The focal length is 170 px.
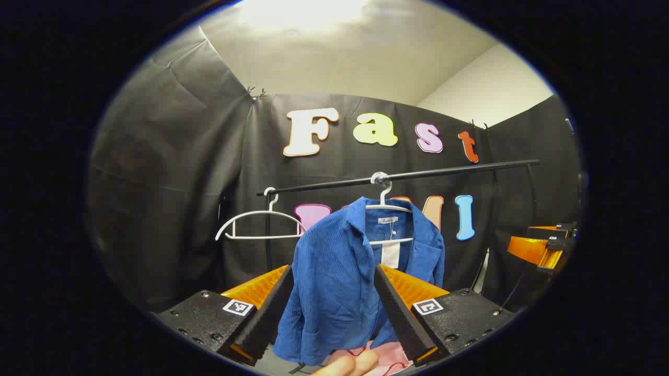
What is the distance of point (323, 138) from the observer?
748 millimetres

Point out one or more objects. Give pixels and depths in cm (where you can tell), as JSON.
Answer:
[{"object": "black rail", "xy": [449, 171], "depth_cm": 32.0}, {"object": "empty hanger", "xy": [260, 225]}]

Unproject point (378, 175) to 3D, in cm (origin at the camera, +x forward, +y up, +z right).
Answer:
(39.6, 4.3, 11.1)

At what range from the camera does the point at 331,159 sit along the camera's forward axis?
735 mm

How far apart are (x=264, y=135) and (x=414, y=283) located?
0.870 meters

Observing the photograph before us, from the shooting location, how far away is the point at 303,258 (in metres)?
0.290

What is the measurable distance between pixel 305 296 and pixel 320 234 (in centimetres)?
14.7

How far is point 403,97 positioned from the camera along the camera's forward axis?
1827 mm

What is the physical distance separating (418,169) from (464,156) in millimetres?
462

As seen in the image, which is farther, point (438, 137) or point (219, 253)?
point (438, 137)

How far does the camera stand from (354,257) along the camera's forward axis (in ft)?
1.009

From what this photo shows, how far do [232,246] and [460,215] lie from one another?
117.7 centimetres

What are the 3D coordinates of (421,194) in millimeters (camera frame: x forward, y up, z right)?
(732, -22, 429)

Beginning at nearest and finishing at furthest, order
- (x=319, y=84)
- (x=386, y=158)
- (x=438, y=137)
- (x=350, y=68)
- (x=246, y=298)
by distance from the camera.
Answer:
(x=246, y=298) → (x=386, y=158) → (x=438, y=137) → (x=350, y=68) → (x=319, y=84)

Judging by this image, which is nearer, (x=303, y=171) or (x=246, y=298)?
(x=246, y=298)

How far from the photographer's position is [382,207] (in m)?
0.367

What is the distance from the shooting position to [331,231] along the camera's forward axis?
0.324 meters

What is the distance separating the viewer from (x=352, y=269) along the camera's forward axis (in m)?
0.302
